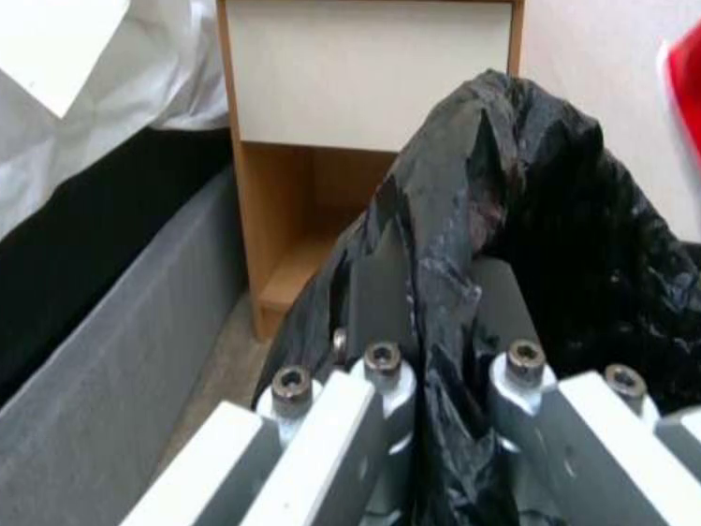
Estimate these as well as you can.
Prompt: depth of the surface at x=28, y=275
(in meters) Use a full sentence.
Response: Relative to the camera, the surface at x=28, y=275 sits at a depth of 0.46 meters.

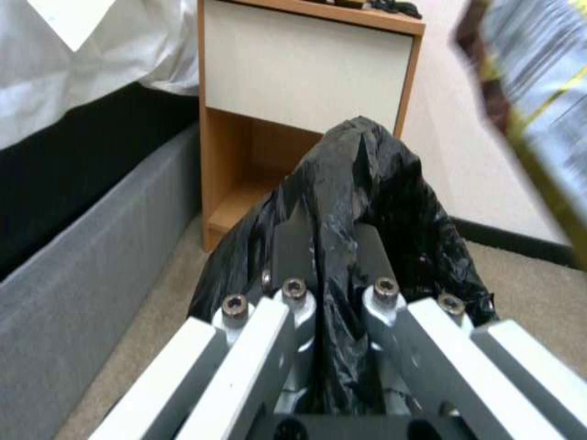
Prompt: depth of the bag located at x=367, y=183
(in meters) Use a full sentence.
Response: Relative to the camera, the bag located at x=367, y=183 sits at a depth of 0.14 meters.

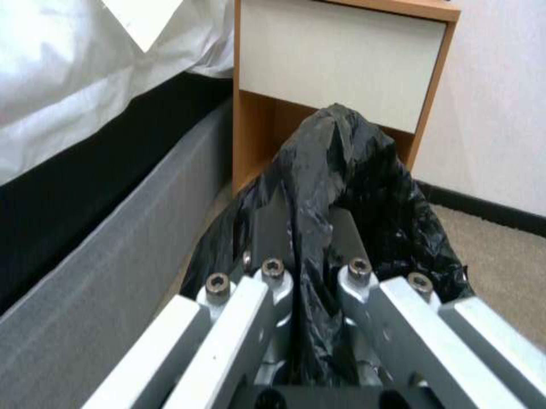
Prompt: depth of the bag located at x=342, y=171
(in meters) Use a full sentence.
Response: Relative to the camera, the bag located at x=342, y=171 sits at a depth of 0.14 meters.

